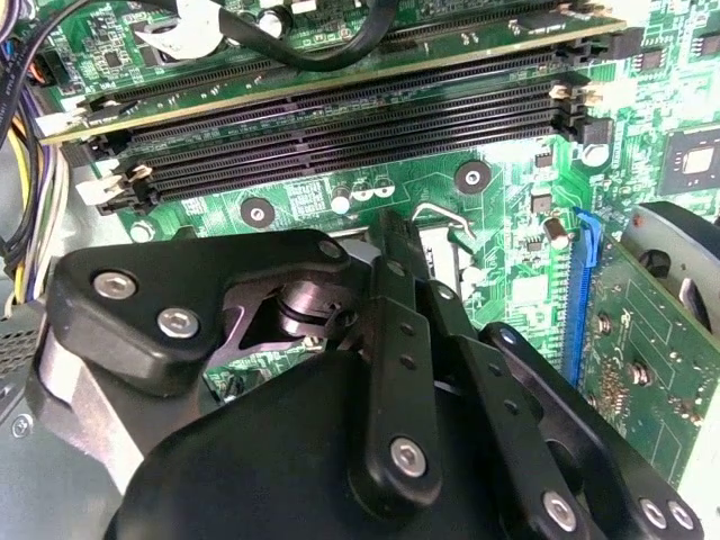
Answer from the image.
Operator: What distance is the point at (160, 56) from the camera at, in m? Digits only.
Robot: 0.121
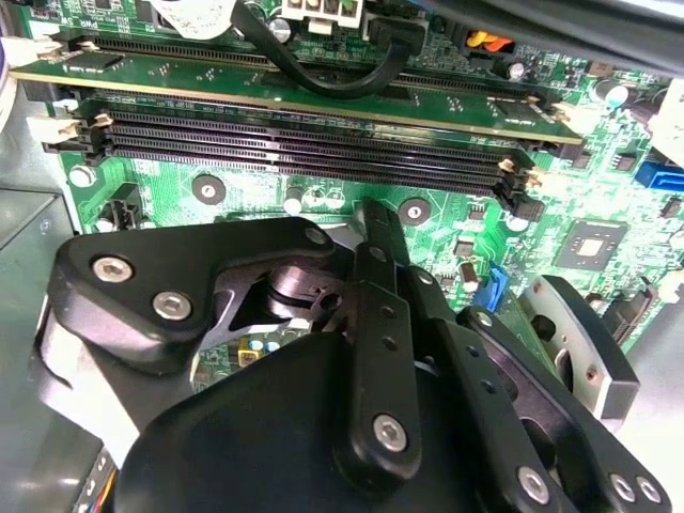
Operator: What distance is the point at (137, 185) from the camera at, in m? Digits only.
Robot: 0.150
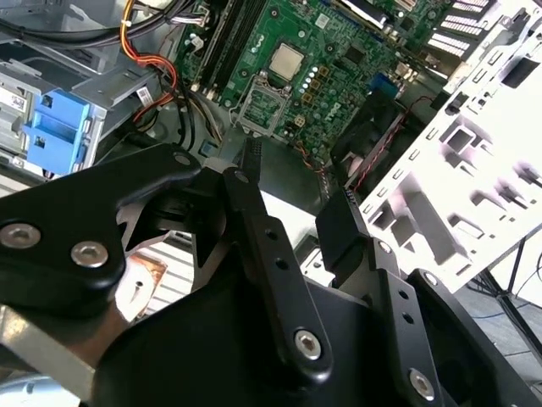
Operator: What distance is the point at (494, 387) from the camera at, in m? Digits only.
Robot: 0.083
